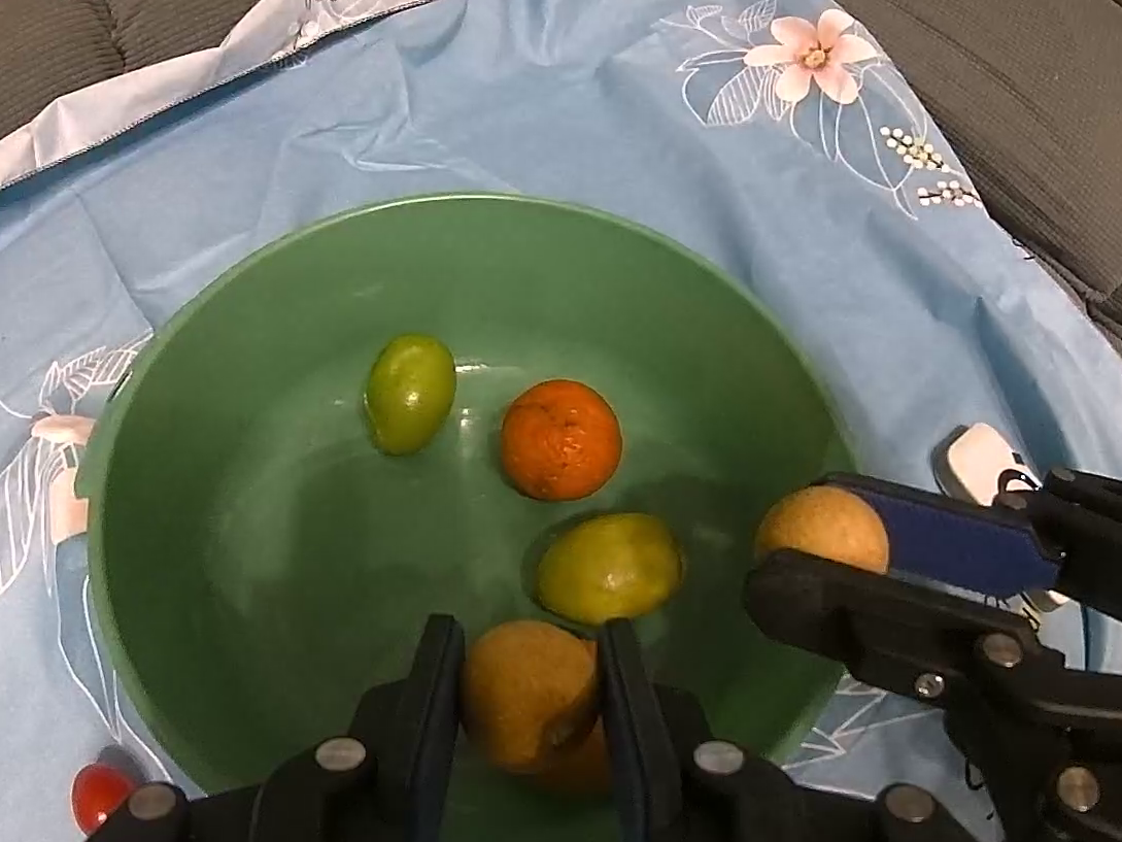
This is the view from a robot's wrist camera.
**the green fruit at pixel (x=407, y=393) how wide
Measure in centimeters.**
3.2

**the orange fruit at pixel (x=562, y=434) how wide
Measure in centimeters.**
4.1

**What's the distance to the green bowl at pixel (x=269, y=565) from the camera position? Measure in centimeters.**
19.8

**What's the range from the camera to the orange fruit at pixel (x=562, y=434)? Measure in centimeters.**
20.6

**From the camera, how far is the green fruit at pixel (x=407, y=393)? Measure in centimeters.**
21.9

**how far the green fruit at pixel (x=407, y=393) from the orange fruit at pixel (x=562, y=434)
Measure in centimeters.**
5.8

